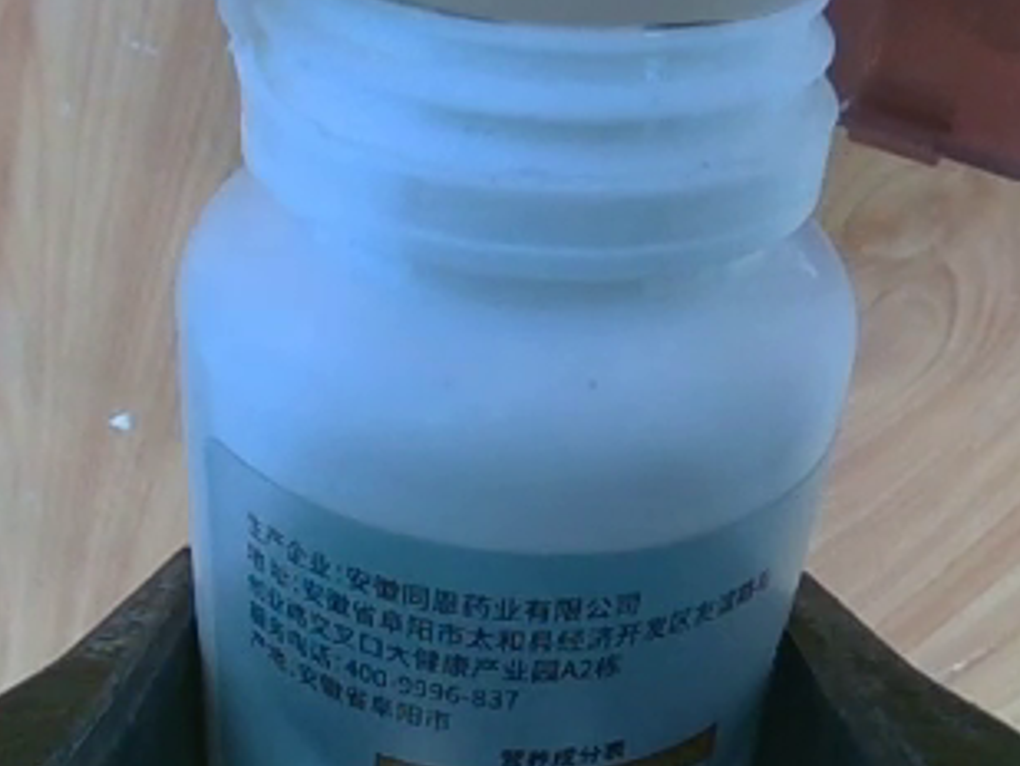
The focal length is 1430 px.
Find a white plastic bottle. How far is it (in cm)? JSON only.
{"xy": [506, 325], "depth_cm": 8.6}
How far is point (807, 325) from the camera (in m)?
0.10
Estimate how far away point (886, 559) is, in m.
0.18
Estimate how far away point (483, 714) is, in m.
0.10
